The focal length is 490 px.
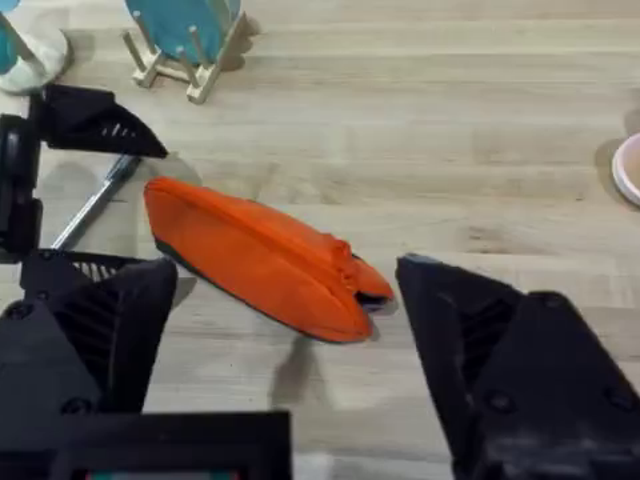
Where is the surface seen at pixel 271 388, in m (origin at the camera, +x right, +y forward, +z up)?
(-0.043, 0.426, -0.130)

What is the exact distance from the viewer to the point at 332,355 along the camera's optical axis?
0.43m

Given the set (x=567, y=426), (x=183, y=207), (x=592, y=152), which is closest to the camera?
(x=567, y=426)

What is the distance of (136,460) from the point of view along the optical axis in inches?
3.51

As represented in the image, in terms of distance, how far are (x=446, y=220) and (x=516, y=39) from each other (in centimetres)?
22.9

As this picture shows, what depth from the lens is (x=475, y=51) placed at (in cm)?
53.7

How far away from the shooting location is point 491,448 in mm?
101

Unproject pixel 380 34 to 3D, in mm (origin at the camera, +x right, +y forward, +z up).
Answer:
(67, 550, 231)

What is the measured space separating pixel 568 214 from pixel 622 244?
0.05m

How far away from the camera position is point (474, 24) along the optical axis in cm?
55.0

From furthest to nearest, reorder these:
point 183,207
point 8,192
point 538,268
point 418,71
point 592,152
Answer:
point 418,71 → point 592,152 → point 538,268 → point 183,207 → point 8,192

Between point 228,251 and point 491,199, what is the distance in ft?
0.84

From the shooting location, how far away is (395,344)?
436mm

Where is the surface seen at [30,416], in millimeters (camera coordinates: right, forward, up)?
(-62, 101, -38)

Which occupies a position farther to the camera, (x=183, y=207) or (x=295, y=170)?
(x=295, y=170)

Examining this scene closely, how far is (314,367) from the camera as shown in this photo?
43.1 cm

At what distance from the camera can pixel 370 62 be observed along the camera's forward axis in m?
0.54

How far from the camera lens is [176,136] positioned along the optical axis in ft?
1.69

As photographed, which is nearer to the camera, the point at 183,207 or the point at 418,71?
the point at 183,207

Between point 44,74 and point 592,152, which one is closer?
point 592,152

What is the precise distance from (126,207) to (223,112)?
145mm

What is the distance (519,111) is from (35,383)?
1.670 feet

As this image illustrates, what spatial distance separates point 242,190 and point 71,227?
17.5 centimetres
